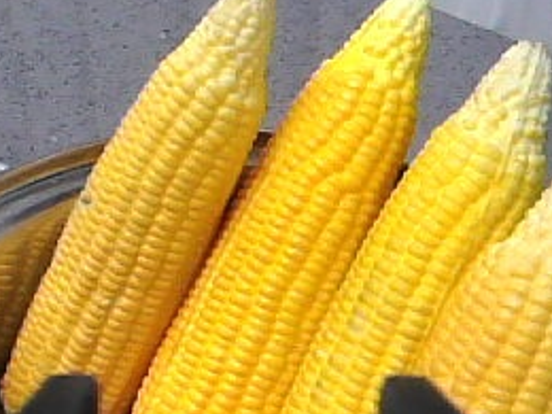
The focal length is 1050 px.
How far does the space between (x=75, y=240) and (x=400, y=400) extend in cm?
24.7

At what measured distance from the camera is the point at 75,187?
0.368 meters

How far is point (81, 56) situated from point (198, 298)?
35.6 centimetres

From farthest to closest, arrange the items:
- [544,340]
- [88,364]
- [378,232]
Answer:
[88,364]
[378,232]
[544,340]

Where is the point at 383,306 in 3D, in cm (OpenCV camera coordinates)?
(3.2, 2.9, 31.2)

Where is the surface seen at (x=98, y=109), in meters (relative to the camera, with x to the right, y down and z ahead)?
(-0.105, -0.058, 0.622)

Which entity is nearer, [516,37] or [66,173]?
[66,173]

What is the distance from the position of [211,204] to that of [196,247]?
0.051 ft

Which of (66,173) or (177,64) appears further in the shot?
(66,173)

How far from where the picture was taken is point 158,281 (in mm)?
341

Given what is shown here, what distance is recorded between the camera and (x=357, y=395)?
1.020 feet

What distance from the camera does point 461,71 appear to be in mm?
661

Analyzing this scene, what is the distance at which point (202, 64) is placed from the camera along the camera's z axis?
32.3cm

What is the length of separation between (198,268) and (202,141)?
0.047 m

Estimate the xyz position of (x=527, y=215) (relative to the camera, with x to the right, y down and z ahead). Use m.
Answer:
(0.068, 0.002, 0.290)

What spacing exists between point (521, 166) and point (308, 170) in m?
0.065

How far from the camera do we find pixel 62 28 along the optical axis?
2.258 ft

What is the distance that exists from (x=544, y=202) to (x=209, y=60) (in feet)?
0.356

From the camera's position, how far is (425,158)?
1.049 feet

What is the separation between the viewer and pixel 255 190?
342 mm

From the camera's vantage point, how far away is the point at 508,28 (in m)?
0.674

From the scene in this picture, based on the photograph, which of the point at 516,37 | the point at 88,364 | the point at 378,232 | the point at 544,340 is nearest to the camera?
the point at 544,340

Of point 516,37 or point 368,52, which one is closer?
point 368,52
